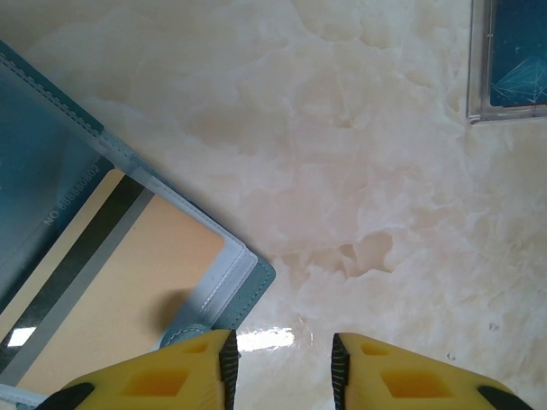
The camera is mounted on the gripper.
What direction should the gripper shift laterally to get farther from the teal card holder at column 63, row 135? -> right
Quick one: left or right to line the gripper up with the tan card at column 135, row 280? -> left
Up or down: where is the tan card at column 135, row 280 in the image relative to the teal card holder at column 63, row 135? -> down
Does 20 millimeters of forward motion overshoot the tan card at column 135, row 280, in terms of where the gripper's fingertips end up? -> nope
